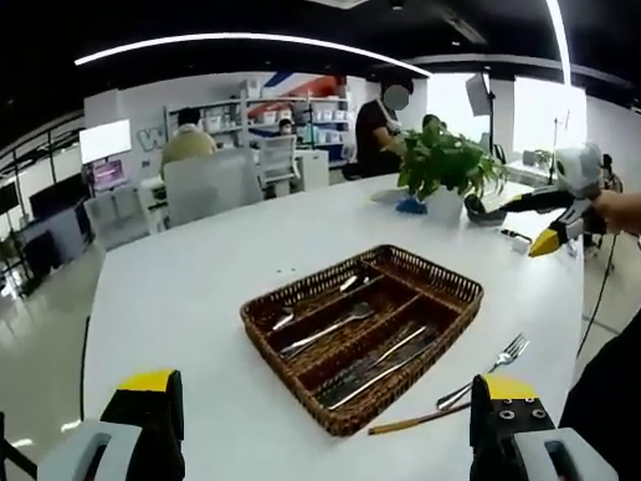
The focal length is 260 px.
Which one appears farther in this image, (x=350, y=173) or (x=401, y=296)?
(x=350, y=173)

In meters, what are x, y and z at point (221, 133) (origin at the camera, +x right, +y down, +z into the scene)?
(-1.746, -1.885, 4.122)

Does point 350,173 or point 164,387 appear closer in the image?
point 164,387

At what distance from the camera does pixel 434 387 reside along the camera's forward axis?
11.39 inches

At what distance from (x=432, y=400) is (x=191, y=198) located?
1.208m

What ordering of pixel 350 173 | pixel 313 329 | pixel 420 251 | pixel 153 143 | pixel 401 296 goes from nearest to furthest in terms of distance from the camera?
pixel 313 329 < pixel 401 296 < pixel 420 251 < pixel 350 173 < pixel 153 143

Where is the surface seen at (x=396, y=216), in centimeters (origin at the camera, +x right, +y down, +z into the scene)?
(26.4, -8.3, 88.2)

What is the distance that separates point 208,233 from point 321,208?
0.430 m

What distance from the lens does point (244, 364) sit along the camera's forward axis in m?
0.350

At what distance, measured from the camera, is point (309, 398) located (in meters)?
0.248

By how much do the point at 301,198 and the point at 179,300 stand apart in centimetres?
75.9

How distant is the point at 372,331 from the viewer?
13.81 inches

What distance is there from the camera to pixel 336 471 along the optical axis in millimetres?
198

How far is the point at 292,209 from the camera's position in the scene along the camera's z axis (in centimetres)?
100.7

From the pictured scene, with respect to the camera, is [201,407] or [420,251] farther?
[420,251]

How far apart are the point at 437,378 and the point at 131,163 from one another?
4946 millimetres

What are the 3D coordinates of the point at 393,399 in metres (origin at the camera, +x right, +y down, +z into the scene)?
(0.088, 0.195, 0.271)

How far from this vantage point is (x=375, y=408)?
0.819 ft

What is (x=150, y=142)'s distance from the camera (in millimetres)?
3596

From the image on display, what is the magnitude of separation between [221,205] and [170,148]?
3.389 feet

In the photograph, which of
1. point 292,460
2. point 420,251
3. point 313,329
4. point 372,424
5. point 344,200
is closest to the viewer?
point 292,460

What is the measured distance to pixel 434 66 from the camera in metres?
4.289

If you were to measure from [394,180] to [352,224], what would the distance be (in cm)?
72.7
